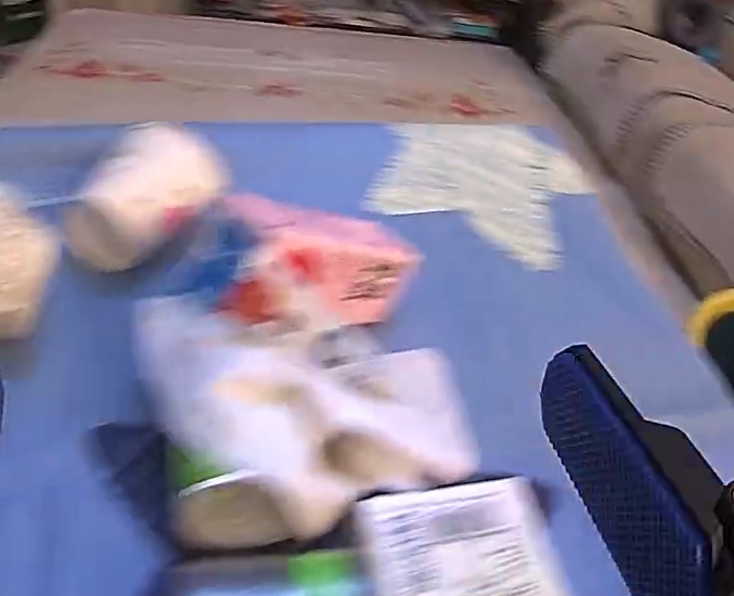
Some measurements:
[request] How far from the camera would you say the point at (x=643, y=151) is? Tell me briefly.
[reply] 1.55 metres.
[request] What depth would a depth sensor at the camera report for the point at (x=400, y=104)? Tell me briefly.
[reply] Its depth is about 1.90 metres.
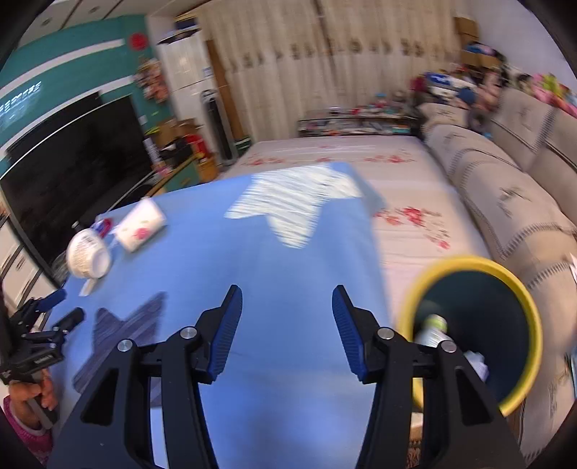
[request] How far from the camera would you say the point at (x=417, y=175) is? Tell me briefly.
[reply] 1.27 metres.
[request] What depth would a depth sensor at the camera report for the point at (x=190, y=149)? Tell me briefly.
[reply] Its depth is about 1.97 metres.
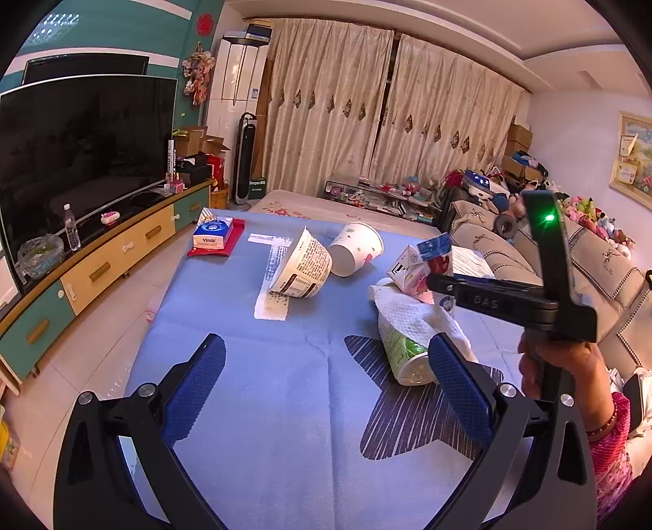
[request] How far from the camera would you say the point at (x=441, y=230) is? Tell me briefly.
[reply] 2.33 metres.
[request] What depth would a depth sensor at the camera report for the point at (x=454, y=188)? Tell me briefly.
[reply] Its depth is about 2.25 metres.
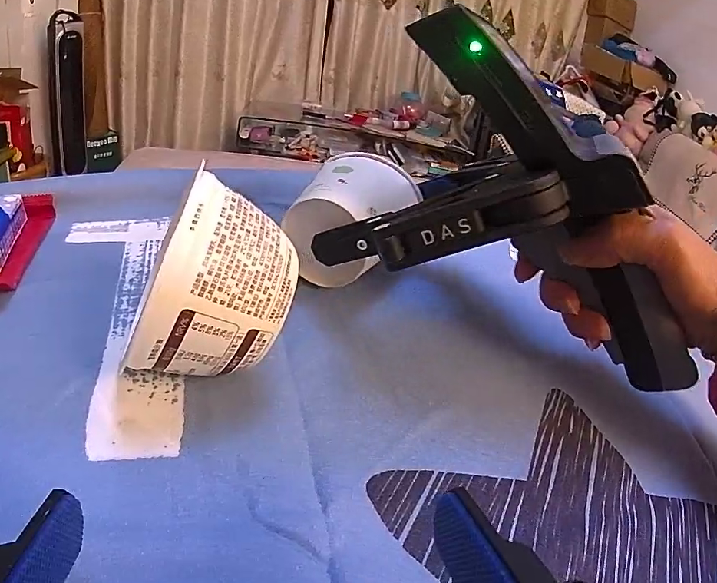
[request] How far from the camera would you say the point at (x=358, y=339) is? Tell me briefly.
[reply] 0.24 metres.
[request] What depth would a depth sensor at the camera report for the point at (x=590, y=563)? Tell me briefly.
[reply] Its depth is about 0.16 metres.
